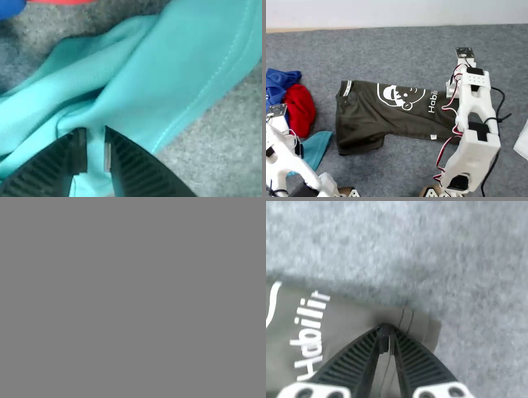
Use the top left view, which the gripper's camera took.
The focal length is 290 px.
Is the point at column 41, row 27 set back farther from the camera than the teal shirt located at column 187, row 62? yes
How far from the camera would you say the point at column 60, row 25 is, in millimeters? It's 134 millimeters away.
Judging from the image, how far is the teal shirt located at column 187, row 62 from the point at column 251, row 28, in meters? 0.026 meters or so.
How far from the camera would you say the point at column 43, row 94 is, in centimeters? I'd estimate 11.1 centimeters.
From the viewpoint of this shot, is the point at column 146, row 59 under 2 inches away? no
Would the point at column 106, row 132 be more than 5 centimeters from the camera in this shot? yes
